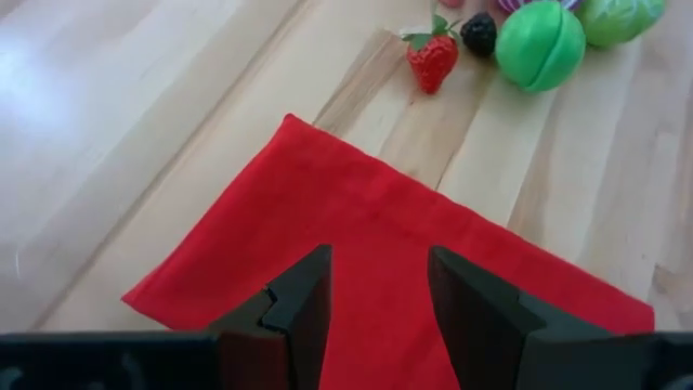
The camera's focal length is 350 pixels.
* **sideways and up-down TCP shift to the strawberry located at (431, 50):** Right by 4.1 cm; up by 6.8 cm
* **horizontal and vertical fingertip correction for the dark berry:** Right by 8.2 cm; up by 8.2 cm
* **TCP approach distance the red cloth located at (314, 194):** 9.0 cm
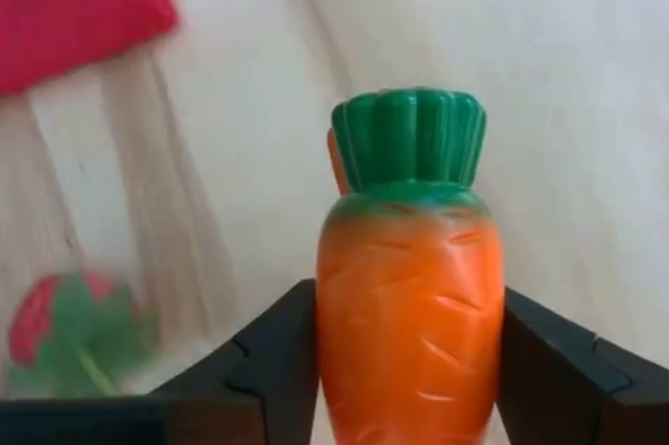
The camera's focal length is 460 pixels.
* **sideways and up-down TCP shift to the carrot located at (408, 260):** Left by 0.3 cm; up by 2.2 cm
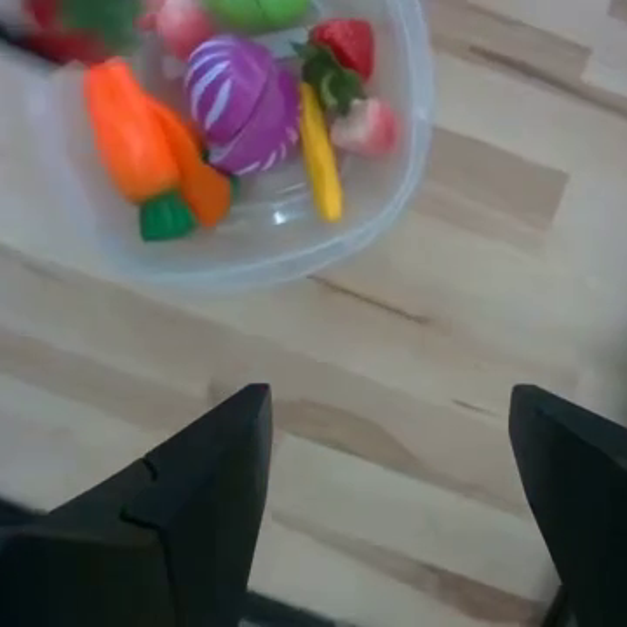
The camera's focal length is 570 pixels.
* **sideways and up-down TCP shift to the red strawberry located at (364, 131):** Left by 0.5 cm; up by 4.3 cm
